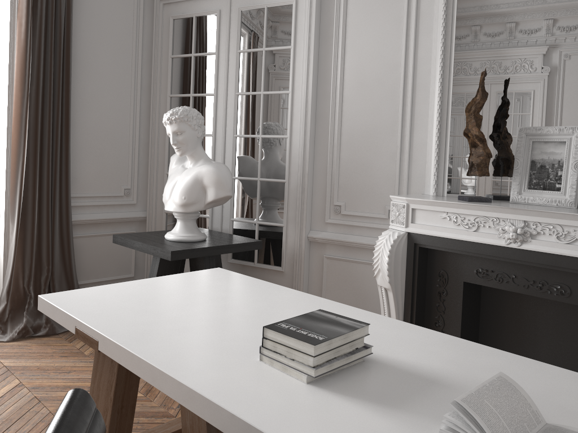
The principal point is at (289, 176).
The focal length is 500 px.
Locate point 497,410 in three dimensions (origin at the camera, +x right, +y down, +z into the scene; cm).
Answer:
(44, 49, 105)

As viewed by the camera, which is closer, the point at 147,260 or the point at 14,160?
the point at 14,160

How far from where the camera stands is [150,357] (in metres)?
1.42

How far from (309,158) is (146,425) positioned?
1992 millimetres

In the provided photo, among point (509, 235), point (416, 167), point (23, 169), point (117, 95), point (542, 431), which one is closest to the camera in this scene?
point (542, 431)

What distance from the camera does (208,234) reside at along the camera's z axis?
12.3 feet

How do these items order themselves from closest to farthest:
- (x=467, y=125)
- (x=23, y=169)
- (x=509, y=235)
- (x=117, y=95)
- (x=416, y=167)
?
1. (x=509, y=235)
2. (x=467, y=125)
3. (x=416, y=167)
4. (x=23, y=169)
5. (x=117, y=95)

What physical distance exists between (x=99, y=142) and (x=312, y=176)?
1831 mm

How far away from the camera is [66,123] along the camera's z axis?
381 centimetres

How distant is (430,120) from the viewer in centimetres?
325

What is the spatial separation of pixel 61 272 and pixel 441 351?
3203mm

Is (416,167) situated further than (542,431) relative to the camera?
Yes

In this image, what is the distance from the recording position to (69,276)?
3884mm

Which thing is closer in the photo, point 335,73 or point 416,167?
point 416,167

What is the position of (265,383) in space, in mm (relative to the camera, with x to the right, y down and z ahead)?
(-62, 535, 1287)

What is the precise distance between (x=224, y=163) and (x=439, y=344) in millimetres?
2667

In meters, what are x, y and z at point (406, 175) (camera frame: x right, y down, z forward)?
(0.79, -0.01, 3.35)

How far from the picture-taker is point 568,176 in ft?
8.61

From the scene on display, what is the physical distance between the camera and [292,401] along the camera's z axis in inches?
47.1

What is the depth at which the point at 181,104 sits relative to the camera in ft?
13.9

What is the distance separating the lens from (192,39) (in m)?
4.17

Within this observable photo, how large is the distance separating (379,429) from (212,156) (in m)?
3.15

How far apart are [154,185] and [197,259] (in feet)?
3.97
